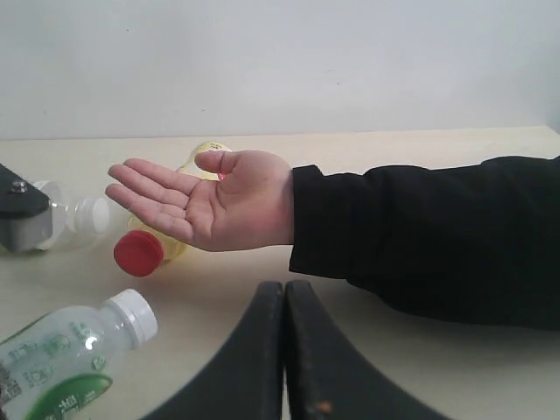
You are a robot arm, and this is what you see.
- How far back from the lens is point [335, 14] (centimetres)? Use a full sentence.
- The z-distance from the camera to point [335, 14] is 58.4 centimeters.
- What is the depth separation between point [474, 378] and point [160, 269], the farther of the two (centimetres)? Use a full sentence.
- Behind point [474, 378], at a greater camera distance, sits point [160, 269], by 10.4 centimeters.
- From the camera, how far is point [489, 199] (centimetres)? Use a full sentence.
- Seen from the camera, point [489, 199] lies at a depth of 27.9 centimeters.
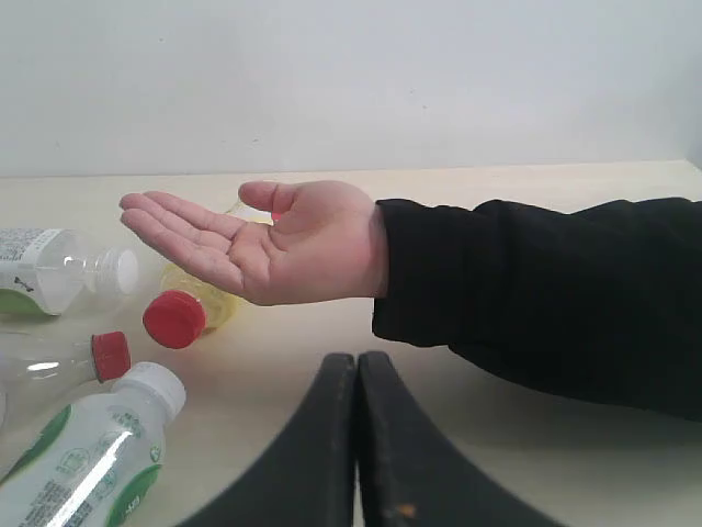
- How far back from the lens is point [614, 396] (centimetres)? Use a full sentence.
- The z-distance from the camera to point [614, 396] is 27.9 centimeters.
- What is the depth separation between point [394, 327] and point [609, 51], the farther of the two (centimetres)? Use a full sentence.
- Behind point [394, 327], at a greater camera distance, sits point [609, 51], by 31.7 centimeters.
- From the camera, how far is point [587, 87] (centimetres)? Use a full sentence.
- Seen from the camera, point [587, 87] lies at a depth of 62.5 centimeters.
